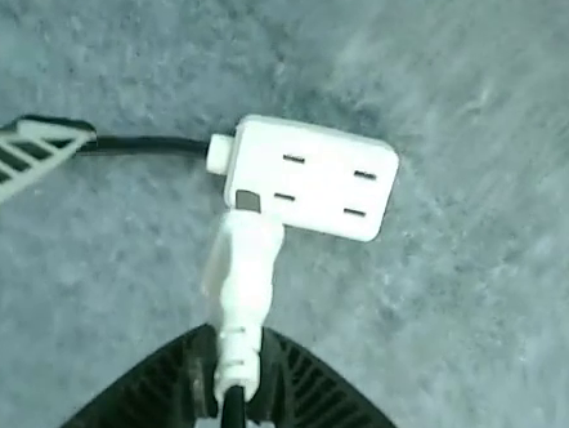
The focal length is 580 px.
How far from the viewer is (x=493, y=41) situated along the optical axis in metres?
0.18

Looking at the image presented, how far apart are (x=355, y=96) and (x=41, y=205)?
0.11 metres

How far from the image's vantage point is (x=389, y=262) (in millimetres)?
200

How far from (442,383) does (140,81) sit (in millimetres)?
149

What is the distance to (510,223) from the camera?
0.20 metres

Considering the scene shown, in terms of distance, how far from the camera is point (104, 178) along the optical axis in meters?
0.19

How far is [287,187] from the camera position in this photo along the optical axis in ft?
0.57

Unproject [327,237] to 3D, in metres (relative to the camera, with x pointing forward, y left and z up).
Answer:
(0.197, -0.015, -0.008)

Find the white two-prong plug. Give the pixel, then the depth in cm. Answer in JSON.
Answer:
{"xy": [242, 271], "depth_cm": 12.3}

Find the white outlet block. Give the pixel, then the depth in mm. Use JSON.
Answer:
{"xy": [321, 175], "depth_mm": 173}

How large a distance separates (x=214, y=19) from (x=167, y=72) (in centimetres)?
2.1

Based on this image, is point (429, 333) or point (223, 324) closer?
point (223, 324)

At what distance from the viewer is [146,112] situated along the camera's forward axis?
0.602 ft

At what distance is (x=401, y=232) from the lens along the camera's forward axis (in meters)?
0.20

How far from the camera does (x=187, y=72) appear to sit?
18.1 centimetres

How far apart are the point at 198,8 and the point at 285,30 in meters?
0.03

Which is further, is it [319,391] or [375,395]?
[375,395]

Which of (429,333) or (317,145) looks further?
(429,333)

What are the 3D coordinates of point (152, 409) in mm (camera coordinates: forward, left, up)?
(98, 23, -33)
